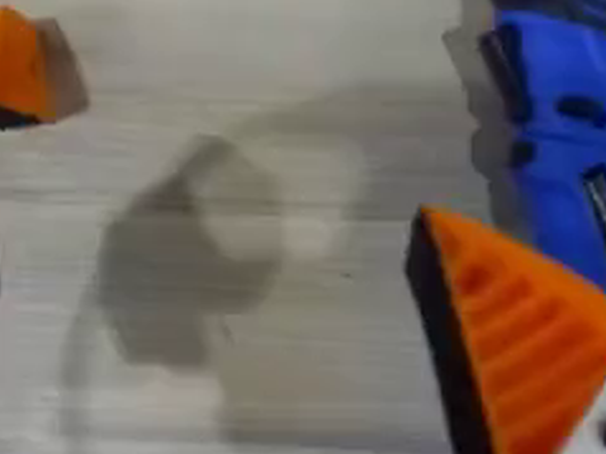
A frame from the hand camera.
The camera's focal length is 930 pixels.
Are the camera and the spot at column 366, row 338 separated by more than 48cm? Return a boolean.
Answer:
false
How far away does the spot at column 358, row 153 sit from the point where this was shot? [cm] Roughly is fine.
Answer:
It's 36cm away.
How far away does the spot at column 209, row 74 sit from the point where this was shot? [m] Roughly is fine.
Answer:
Roughly 0.35m from the viewpoint.
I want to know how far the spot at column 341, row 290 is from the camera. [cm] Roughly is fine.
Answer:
Depth: 36cm.
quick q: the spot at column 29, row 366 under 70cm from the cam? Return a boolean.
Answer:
true
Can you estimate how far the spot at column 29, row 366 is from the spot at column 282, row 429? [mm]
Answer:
roughly 102mm
